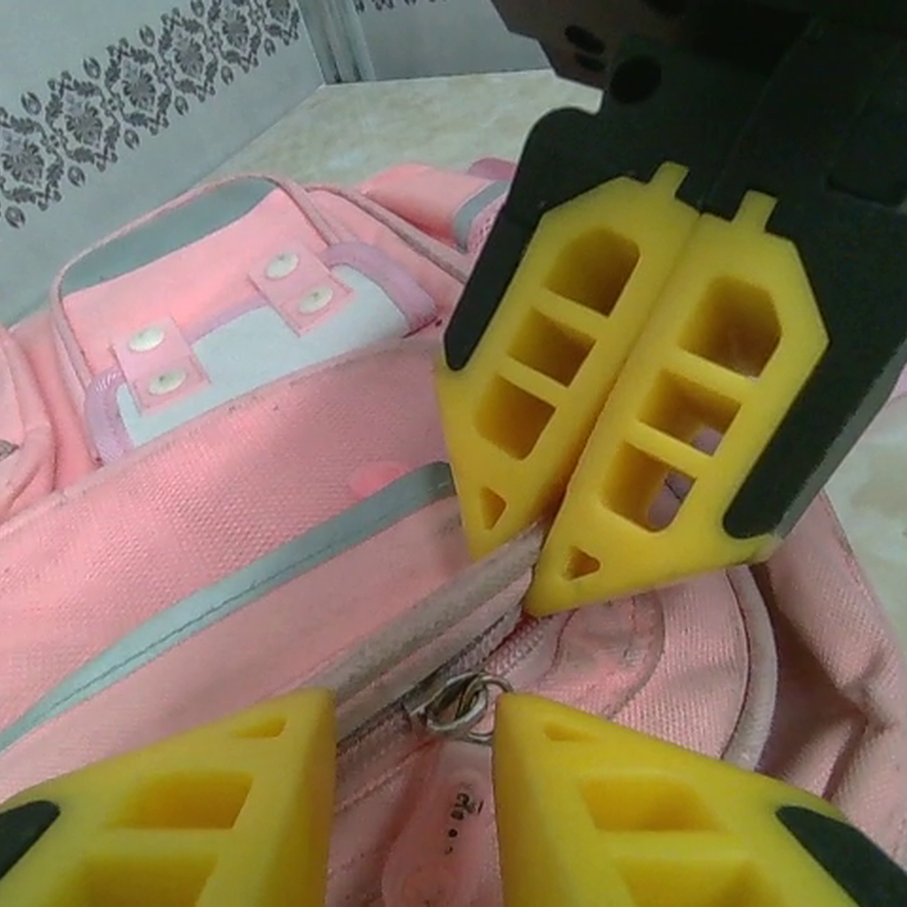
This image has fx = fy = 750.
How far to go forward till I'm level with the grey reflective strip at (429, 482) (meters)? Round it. approx. 0.08m
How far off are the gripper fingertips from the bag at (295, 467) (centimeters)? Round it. approx. 11cm
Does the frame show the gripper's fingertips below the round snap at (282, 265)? yes
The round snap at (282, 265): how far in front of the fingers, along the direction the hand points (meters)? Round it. approx. 0.23m
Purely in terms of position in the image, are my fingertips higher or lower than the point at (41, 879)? higher
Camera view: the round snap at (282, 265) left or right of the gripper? left
